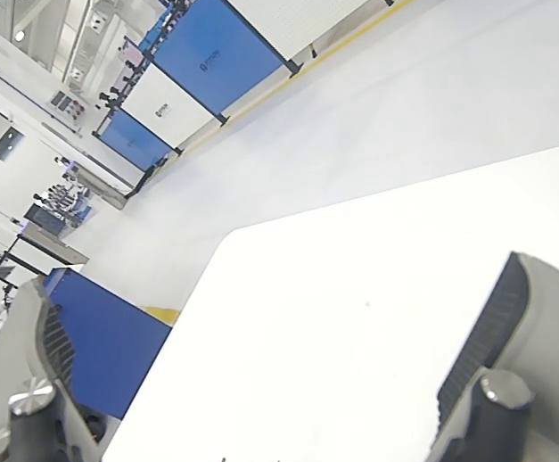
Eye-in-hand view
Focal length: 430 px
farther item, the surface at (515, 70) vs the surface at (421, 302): the surface at (515, 70)
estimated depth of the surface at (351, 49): 3.5 m
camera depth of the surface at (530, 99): 1.6 m
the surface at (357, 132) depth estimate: 2.5 m
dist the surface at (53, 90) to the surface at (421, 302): 5.4 m
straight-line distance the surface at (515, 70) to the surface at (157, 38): 3.8 m
